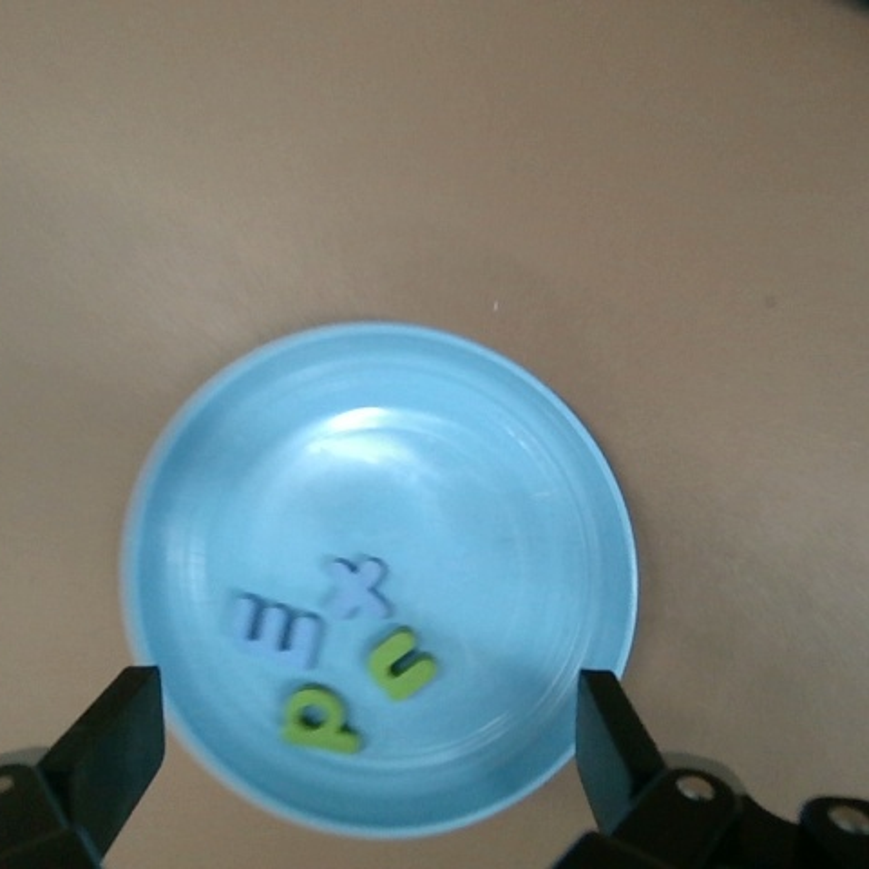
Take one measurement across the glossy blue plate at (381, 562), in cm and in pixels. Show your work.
Physical span ≈ 19.8 cm
Opposite edges: (246, 795), (507, 361)
Span in the image = √((507 − 246)² + (795 − 361)²) = 506 px
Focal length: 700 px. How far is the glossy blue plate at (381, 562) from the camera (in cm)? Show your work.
Depth = focal length × physical span ÷ span in the image = 700 × 19.8 ÷ 506 = 27.4 cm
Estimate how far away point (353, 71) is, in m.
0.292
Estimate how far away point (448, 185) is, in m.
0.290
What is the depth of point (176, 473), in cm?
28.3
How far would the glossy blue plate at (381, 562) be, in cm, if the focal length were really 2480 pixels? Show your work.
Depth = focal length × physical span ÷ span in the image = 2480 × 19.8 ÷ 506 = 97.0 cm
